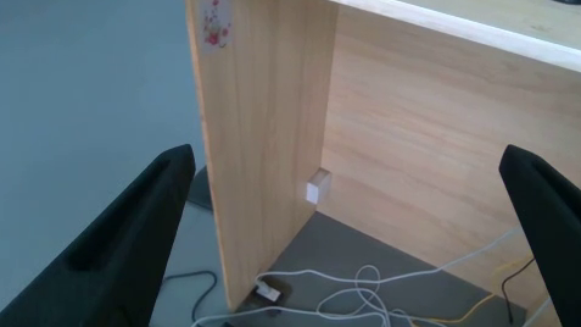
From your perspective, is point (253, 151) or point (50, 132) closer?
point (253, 151)

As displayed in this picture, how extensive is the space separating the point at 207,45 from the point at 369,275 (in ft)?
2.80

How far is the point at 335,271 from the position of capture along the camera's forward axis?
3.982ft

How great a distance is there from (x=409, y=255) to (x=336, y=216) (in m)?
0.27

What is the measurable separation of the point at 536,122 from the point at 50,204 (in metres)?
1.59

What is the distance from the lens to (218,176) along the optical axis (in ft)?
2.62

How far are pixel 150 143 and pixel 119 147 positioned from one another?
0.403 ft

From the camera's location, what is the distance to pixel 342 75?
1.00 m

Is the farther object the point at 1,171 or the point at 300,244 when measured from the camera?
the point at 1,171

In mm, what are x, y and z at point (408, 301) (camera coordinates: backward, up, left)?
(-1132, -402, -343)

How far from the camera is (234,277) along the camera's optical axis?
1.06 metres

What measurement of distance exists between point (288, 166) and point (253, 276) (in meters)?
0.36

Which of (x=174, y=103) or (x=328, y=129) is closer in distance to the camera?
(x=328, y=129)

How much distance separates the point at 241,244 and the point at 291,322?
29.6 cm

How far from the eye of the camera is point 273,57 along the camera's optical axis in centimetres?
77.8

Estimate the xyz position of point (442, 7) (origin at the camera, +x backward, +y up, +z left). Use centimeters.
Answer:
(-36.6, 14.5, -14.2)

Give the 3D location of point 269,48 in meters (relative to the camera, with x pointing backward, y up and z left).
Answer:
(-0.753, 0.213, 0.038)

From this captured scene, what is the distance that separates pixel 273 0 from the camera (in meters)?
0.71

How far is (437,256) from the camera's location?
119.8 cm

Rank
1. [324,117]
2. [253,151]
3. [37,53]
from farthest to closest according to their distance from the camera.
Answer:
[37,53] > [324,117] > [253,151]

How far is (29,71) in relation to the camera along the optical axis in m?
1.96

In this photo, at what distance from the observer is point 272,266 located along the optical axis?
1.24 metres

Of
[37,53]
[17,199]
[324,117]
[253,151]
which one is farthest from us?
[37,53]
